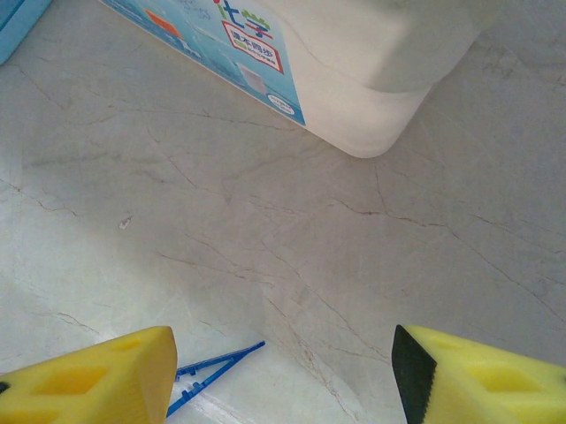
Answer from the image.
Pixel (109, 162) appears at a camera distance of 24.3 centimetres.
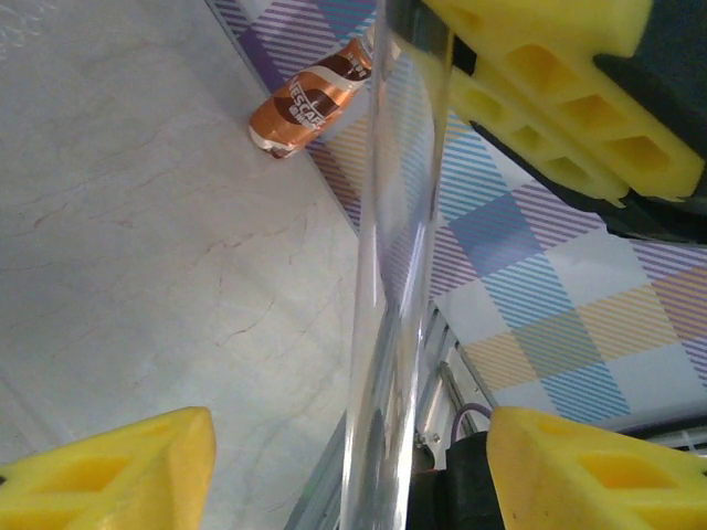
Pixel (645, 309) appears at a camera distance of 52.2 centimetres.
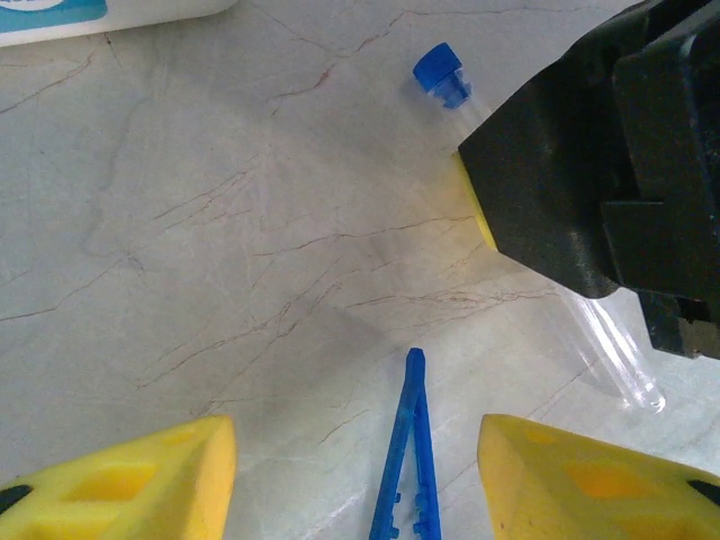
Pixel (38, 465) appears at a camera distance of 11.4 centimetres.
